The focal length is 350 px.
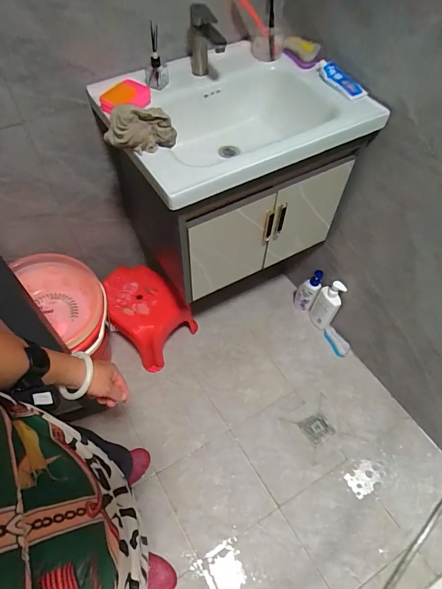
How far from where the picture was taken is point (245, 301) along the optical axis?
1.62m

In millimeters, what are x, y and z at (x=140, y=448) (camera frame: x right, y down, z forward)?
(-293, 559, 1213)

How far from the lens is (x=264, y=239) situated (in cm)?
109.1

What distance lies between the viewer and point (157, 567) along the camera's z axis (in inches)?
38.63

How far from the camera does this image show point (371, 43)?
917mm

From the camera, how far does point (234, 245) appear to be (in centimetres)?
105.6

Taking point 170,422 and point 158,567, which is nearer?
point 158,567

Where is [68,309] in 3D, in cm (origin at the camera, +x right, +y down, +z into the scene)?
(-53.3, 5.9, 122.1)

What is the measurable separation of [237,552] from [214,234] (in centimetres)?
98.8

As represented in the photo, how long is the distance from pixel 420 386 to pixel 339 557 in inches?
25.27

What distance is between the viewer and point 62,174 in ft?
3.69

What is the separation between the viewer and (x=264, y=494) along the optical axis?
3.755 feet

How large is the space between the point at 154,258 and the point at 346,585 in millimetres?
1311

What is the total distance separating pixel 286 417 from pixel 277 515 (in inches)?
13.68

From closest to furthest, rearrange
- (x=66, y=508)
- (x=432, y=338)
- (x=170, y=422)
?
(x=66, y=508) → (x=432, y=338) → (x=170, y=422)

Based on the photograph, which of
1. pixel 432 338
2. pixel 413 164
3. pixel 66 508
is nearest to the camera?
pixel 66 508

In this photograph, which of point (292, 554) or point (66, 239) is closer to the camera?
point (292, 554)

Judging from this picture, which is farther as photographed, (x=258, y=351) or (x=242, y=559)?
(x=258, y=351)

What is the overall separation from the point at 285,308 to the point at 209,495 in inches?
32.61

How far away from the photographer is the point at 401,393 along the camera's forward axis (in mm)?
1347

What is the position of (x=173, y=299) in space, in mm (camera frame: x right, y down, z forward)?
(-185, 27, 1378)

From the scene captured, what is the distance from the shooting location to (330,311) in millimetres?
1486

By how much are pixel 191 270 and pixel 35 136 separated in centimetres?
53.8
